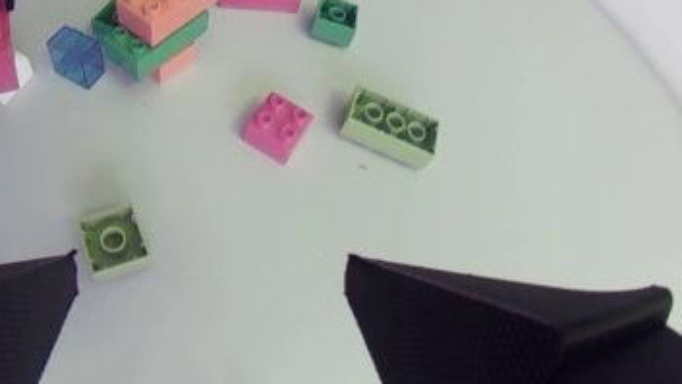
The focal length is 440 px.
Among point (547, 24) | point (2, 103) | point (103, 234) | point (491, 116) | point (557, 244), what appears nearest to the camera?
point (103, 234)

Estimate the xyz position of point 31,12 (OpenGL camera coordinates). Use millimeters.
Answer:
(-229, 138, -253)

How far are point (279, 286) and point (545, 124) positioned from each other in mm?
284

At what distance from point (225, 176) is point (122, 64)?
0.093m

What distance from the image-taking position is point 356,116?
0.291 metres

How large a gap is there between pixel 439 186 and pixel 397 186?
34 mm

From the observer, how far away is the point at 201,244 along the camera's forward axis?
0.233 m

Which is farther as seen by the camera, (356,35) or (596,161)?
(596,161)

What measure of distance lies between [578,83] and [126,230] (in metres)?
0.455

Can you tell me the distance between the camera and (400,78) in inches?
13.12

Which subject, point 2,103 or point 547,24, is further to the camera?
point 547,24

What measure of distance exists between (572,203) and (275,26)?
28.8 centimetres

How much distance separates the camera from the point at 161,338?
20.5cm

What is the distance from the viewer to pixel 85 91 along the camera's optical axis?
9.61 inches

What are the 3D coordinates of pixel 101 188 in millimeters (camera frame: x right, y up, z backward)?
(-135, 1, -224)

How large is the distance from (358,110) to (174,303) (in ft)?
0.560

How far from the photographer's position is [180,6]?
220 millimetres

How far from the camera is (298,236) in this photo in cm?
25.4

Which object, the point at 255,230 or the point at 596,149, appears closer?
the point at 255,230

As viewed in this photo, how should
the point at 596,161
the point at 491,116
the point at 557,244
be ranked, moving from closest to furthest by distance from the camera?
the point at 557,244 < the point at 491,116 < the point at 596,161

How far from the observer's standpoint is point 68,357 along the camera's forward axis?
7.21 inches

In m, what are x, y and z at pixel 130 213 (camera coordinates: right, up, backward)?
(-0.108, -0.012, -0.209)

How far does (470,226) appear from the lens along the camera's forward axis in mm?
298
